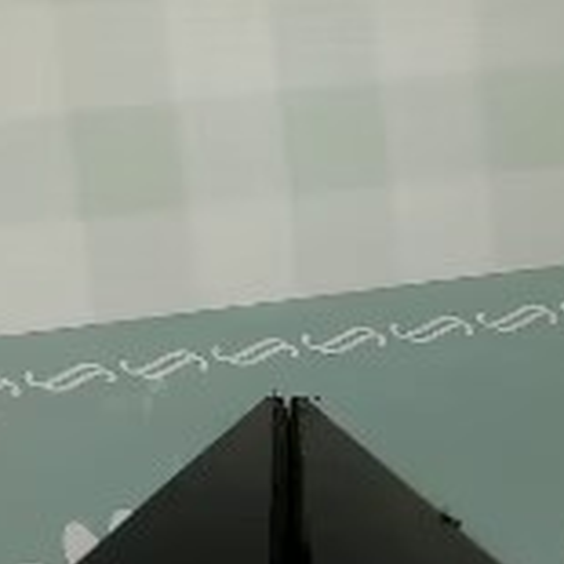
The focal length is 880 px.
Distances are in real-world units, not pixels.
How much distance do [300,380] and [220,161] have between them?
0.290ft

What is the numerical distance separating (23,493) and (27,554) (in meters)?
0.024

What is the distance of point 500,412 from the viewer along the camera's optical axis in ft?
1.135

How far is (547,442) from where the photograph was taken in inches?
13.73

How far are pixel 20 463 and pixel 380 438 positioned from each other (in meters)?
0.137

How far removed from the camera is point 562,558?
0.353 m

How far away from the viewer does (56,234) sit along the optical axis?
0.323 metres

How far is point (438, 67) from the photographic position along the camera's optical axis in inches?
13.10

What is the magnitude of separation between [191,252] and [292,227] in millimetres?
39

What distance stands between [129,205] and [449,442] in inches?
6.08

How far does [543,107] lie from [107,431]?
0.684 feet

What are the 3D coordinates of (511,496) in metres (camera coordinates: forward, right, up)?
(0.349, 0.092, -0.087)

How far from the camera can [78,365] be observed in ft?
1.073

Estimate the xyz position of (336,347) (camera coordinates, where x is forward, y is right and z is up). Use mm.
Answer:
(337, 21, -25)

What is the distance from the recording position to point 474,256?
34.0 cm

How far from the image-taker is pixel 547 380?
1.138 feet

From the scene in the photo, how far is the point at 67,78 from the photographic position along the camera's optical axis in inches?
12.56

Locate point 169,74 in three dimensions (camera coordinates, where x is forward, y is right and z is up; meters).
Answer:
(0.323, -0.041, 0.076)
